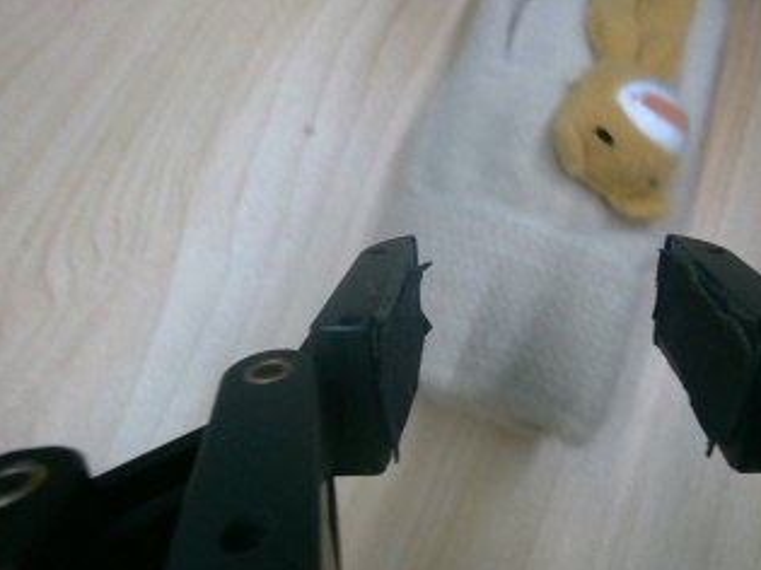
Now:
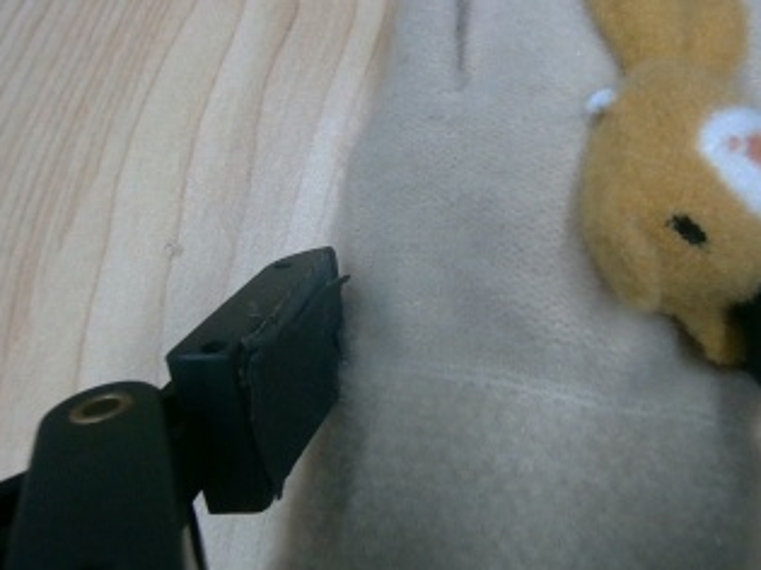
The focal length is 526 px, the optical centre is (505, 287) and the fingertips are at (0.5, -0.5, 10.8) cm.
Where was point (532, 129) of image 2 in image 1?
[539, 85]
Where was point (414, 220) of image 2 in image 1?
[466, 123]
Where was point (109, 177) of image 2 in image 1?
[274, 77]
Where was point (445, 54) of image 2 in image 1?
[500, 40]
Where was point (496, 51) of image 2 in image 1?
[529, 43]
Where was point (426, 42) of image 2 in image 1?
[491, 31]
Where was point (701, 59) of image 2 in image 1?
[646, 64]
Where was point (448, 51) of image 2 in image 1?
[502, 39]
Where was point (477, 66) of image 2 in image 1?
[517, 49]
